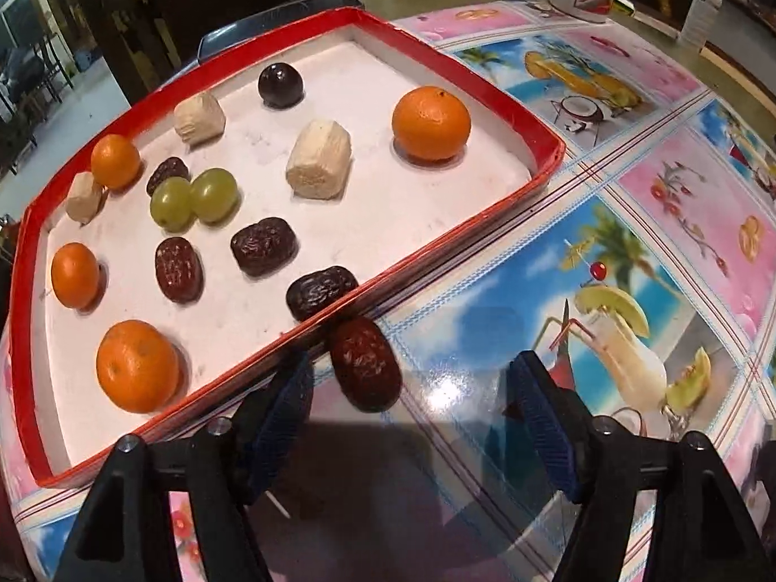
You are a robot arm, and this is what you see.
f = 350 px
Input: Before I go further, how long is the wrinkled dark red date at pixel (364, 361)? (in meters) Roughly is fine.
Output: Approx. 0.03 m
Input: the wrinkled dark red date at pixel (364, 361) vs the tray at pixel (402, 216), which is further away
Output: The tray
